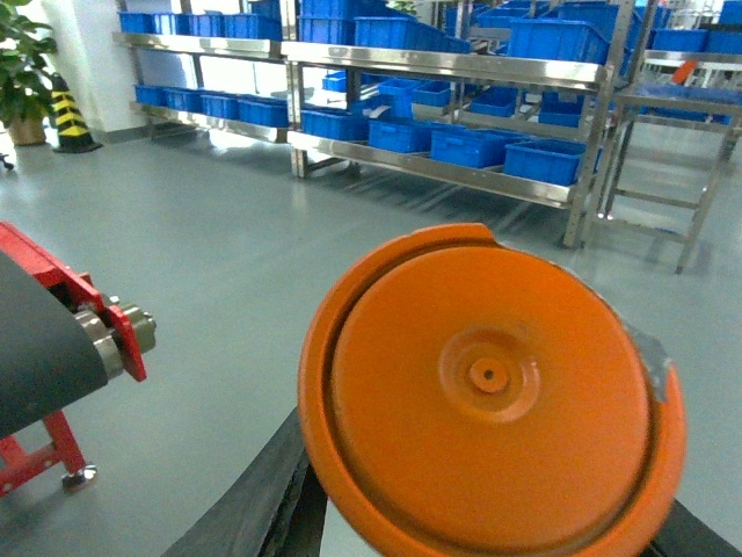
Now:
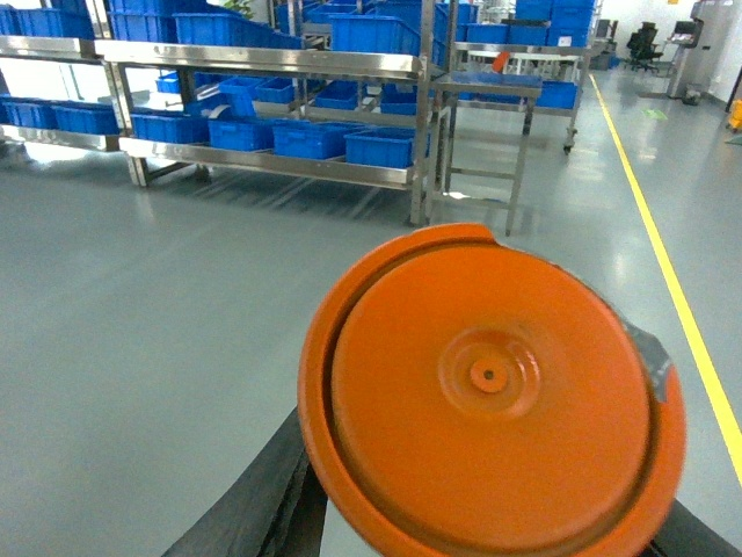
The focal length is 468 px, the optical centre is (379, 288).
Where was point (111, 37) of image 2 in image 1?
[296, 39]
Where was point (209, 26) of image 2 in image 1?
[386, 29]
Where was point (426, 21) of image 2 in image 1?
[620, 26]
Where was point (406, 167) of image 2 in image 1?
[569, 185]
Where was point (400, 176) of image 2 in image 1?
[560, 194]
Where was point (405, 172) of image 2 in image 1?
[567, 190]
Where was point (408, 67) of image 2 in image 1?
[589, 77]
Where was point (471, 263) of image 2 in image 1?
moved
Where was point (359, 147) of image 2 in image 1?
[520, 159]
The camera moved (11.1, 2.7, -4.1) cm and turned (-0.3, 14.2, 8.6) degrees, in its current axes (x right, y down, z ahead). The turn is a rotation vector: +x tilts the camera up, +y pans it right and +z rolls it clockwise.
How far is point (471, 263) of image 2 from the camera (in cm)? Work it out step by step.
In image 1: it moved, so can't triangulate
Depth by eye ≈ 6.9 cm
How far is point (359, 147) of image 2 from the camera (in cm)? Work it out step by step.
In image 1: (520, 159)
Lens distortion: small
With the camera's turn undone = (520, 159) rotated by (0.3, -14.2, -8.6) degrees = (381, 151)
Shift in x = 381 - 359 = 22 px
Pixels from centre = 381 - 379 = 2 px
Depth = (focal length × move right - pixels from centre × move ahead) / shift = (468 × 11.1 - 2 × (-4.1)) / 22 = (5194.8 - (-8.2)) / 22 = 5203 / 22 = 236.5 cm
